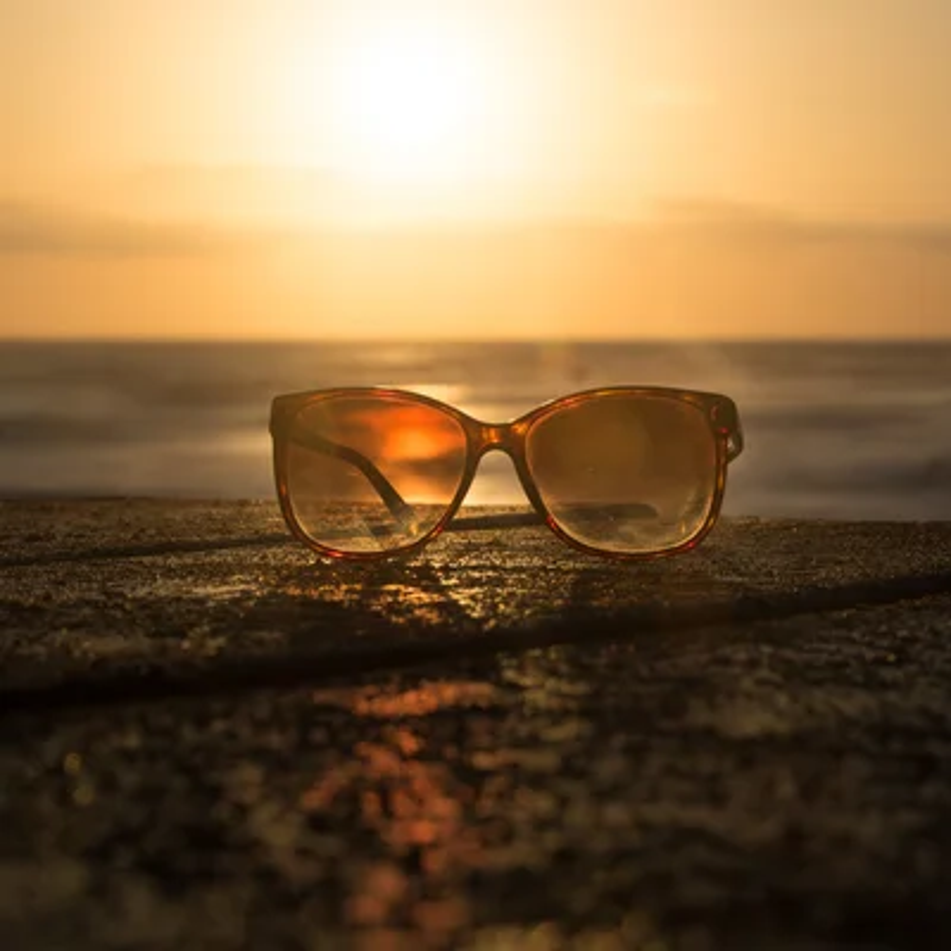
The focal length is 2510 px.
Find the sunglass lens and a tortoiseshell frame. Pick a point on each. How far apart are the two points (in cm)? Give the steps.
Sunglass lens: pixel (626, 471), depth ≈ 78.8 cm
Tortoiseshell frame: pixel (507, 445), depth ≈ 79.4 cm
Offset in the image plane ≈ 3.9 cm
Depth offset = 79.4 − 78.8 = 0.6 cm
Total distance = √(offset in the image plane² + depth offset²) = √(3.9² + 0.6²) = 3.9 cm
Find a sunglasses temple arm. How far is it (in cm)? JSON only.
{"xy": [360, 467], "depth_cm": 79.0}
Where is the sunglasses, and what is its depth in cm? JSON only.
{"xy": [555, 455], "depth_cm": 78.9}
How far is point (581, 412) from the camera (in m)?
0.802
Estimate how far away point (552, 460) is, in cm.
78.6
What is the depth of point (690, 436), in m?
0.789
